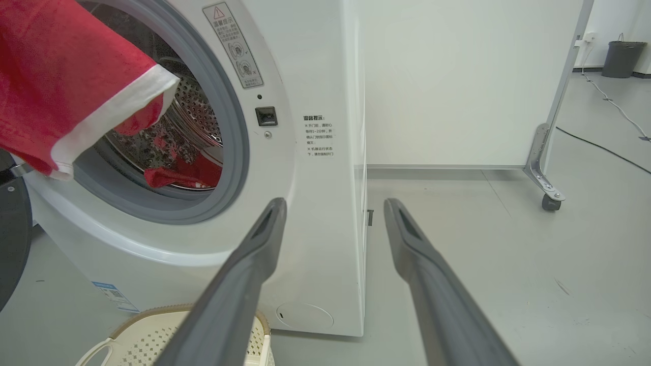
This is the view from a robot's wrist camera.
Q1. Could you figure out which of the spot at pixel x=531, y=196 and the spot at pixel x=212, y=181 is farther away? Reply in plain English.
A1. Farther: the spot at pixel x=531, y=196

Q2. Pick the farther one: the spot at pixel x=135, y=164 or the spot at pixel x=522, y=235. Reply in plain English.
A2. The farther one is the spot at pixel x=522, y=235.

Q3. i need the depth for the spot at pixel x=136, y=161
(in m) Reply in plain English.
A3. The camera is 0.422 metres from the spot at pixel x=136, y=161.

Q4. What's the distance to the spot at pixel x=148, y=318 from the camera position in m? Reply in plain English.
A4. Close to 0.439 metres.

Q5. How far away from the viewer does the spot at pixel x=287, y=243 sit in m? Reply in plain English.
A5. That's 0.356 metres.

